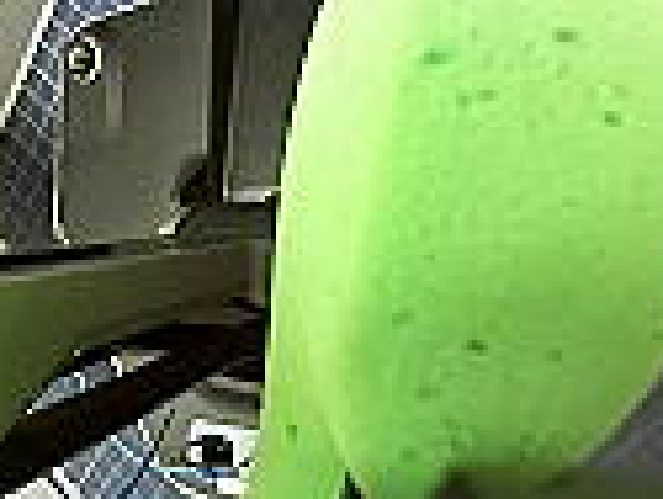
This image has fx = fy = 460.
- Let me know the depth of the point at (50, 331). (Unit: cm) Reply in plain English.
- The camera is 14.6 cm from the point at (50, 331).
- Does the point at (257, 50) fall at a range of less than 28 cm from the camera?
- no
- how far between the point at (172, 422) and the point at (193, 135)
(Unit: cm) Reply in plain English.
- The distance is about 31.3 cm.
- Report the point-to-point distance between the point at (177, 92) and the point at (214, 406). (Unit: cm) Reply in plain English.
- roughly 34.2 cm
- what depth is the point at (172, 422) at
(Unit: cm) Reply in plain English.
- 49.8 cm.
